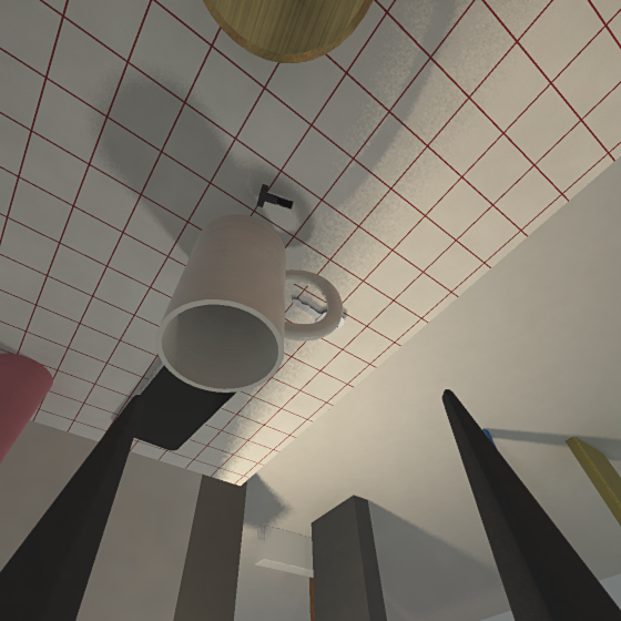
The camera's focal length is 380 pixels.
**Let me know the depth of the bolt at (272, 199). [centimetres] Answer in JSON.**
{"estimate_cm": 24.4}

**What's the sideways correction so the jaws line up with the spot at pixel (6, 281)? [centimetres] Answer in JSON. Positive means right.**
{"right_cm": -21.8}

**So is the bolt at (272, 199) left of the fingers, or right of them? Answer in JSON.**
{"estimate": "left"}

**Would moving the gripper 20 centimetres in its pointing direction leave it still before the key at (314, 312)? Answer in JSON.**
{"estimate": false}

